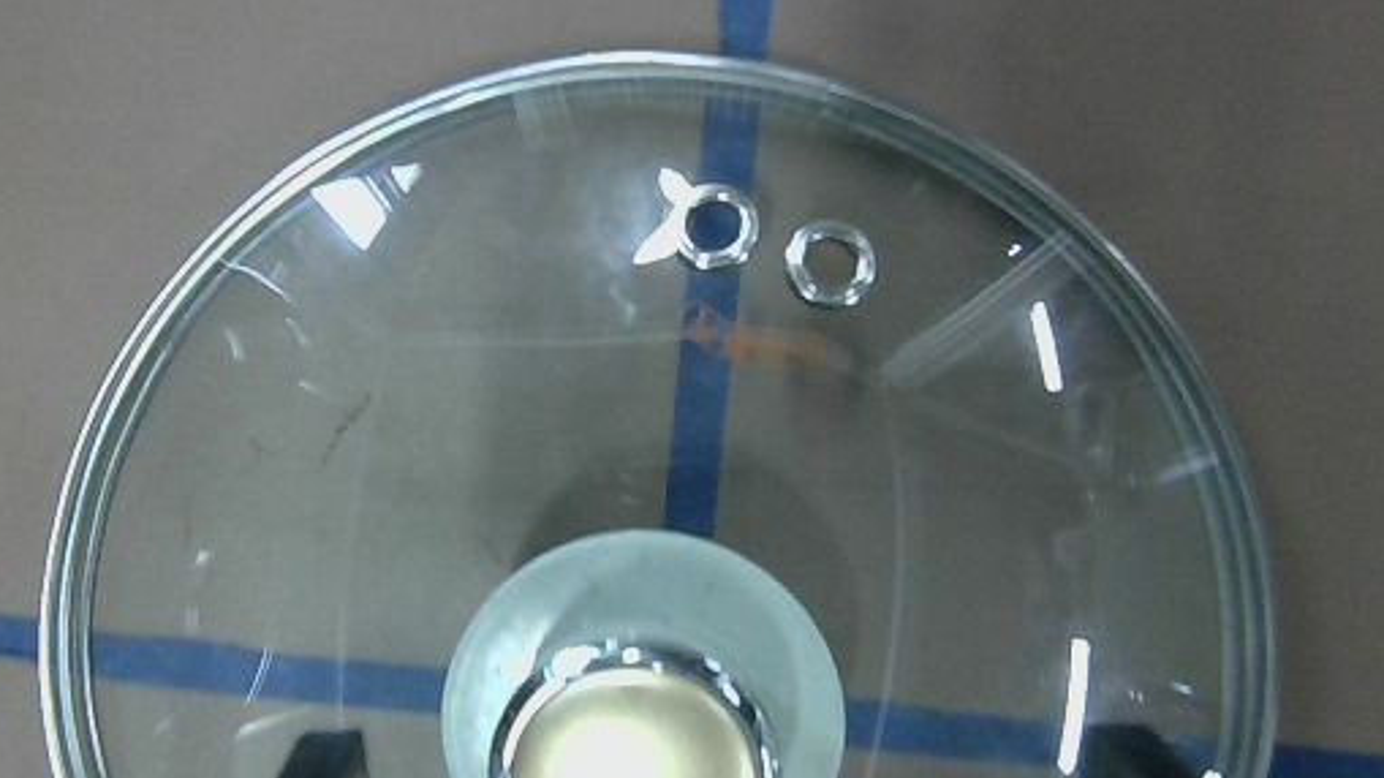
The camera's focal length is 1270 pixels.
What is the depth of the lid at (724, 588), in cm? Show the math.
True size ≈ 24.0 cm
Edge pixels: (47, 588), (1268, 588)
Size in pixels = 1268 - 47 = 1221 px
Depth = focal length × true size / size in pixels = 1270 × 24.0 / 1221 = 25.0 cm
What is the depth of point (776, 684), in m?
0.206
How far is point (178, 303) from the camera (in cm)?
24.5
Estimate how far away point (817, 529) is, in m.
0.249
